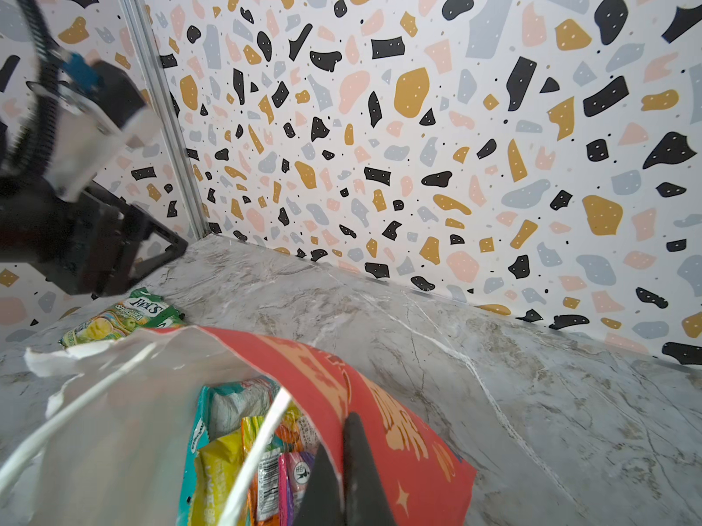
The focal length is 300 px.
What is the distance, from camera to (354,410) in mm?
94

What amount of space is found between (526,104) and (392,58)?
204 millimetres

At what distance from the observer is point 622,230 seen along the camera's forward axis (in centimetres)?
42.7

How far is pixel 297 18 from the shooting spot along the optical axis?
48.4 centimetres

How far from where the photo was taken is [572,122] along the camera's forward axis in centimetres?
39.9

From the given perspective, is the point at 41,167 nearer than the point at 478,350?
Yes

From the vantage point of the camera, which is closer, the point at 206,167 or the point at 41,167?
the point at 41,167

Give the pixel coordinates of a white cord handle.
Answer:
(257,450)

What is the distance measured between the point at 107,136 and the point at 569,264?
23.25 inches

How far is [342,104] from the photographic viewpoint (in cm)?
51.9

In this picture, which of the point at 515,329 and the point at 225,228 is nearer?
the point at 515,329

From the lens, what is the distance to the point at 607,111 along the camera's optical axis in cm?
37.8

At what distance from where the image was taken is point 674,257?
41.4cm

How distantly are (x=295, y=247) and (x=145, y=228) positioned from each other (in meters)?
0.50

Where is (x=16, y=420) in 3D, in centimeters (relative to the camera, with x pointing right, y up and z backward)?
(-44.7, -19.6, -38.3)

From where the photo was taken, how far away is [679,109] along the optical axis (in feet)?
1.15

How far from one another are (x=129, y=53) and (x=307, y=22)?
0.42 metres

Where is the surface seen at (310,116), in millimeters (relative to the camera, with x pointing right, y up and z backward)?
(-78, 260, -554)
